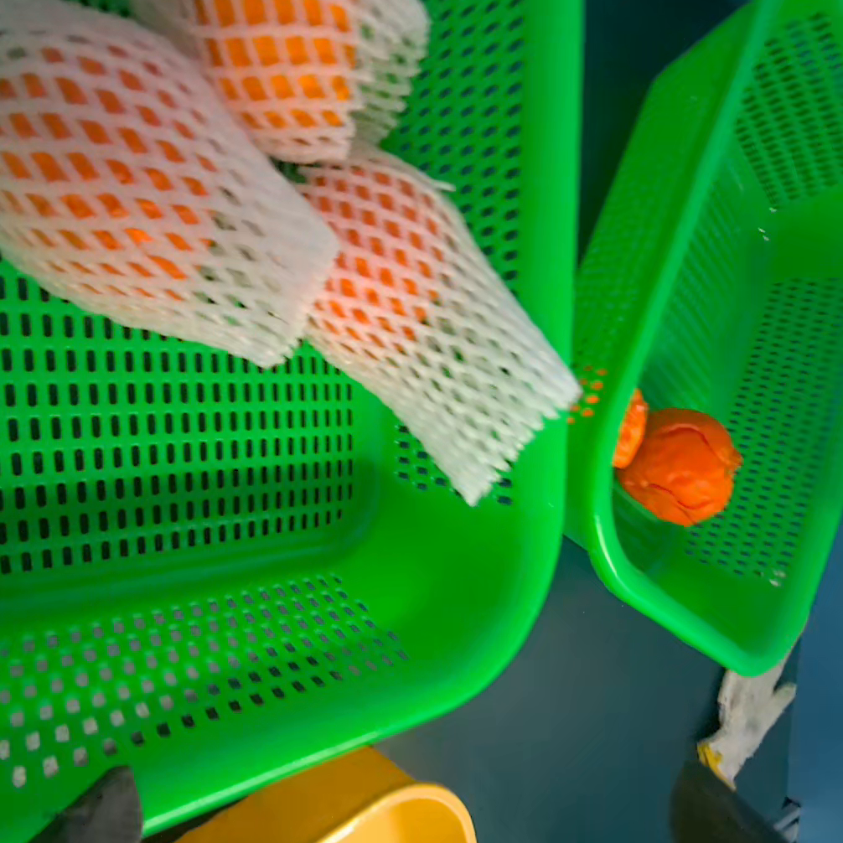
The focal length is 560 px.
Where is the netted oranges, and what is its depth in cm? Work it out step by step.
Location: (100, 161)
Opposite edges: (41, 284), (168, 44)
Apparent size = √((168 − 41)² + (284 − 44)²) = 272 px
True size ≈ 7.8 cm
Depth = focal length × true size / apparent size = 560 × 7.8 / 272 = 16.1 cm
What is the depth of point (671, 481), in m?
0.359
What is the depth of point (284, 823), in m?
0.242
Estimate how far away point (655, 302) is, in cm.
26.4
